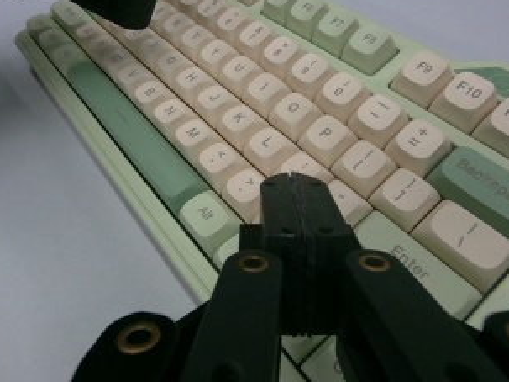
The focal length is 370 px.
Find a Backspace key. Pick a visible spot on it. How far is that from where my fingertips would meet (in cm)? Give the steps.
Where the fingertips would meet: at (286, 201), depth ≈ 11.2 cm
Backspace key: at (496, 187), depth ≈ 11.7 cm
Ahead = object depth - fingertip depth = 11.7 - 11.2 = 0.5 cm
Right of the fingertips ≈ 6.8 cm
Down from the fingertips ≈ -0.4 cm
Total distance = √(ahead² + right² + down²) = √(0.5² + 6.8² + (-0.4)²) = 6.8 cm
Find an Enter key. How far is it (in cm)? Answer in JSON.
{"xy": [414, 258], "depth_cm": 11.4}
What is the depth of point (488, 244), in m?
0.110
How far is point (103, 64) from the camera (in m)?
0.197
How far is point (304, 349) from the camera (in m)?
0.091
